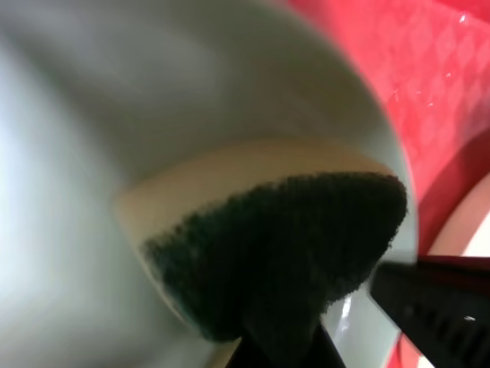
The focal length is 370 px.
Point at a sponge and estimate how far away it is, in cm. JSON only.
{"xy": [260, 225], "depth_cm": 7.1}
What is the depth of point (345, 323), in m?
0.147
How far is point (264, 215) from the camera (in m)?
0.071
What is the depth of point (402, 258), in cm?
12.7
